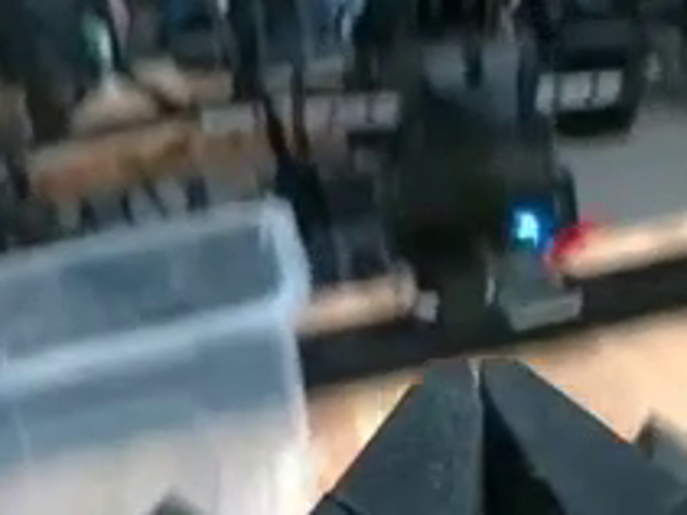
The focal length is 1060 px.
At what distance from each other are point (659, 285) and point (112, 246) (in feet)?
1.234

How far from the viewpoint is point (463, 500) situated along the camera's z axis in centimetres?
7.4

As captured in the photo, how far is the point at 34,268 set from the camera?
0.626 meters

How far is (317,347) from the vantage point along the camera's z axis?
760mm

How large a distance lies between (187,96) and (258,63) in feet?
0.431

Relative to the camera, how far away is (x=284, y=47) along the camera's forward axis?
5.906 feet

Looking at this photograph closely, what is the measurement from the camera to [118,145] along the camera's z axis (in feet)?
5.566

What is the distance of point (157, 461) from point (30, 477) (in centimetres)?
6.3

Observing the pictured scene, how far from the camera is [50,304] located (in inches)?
24.79

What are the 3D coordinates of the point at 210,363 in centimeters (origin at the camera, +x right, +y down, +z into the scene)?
(-6.3, 5.0, 50.9)

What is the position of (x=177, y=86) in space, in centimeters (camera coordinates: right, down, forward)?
(-28.0, -29.1, 181.5)

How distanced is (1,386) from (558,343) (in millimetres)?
381

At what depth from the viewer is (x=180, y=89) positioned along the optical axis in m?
1.796

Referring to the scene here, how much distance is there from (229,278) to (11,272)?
4.95 inches

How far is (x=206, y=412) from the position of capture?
0.523 m

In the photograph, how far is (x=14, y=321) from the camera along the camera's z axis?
2.064 feet

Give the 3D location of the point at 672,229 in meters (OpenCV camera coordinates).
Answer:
(0.262, -0.022, 0.830)

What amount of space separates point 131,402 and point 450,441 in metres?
0.447
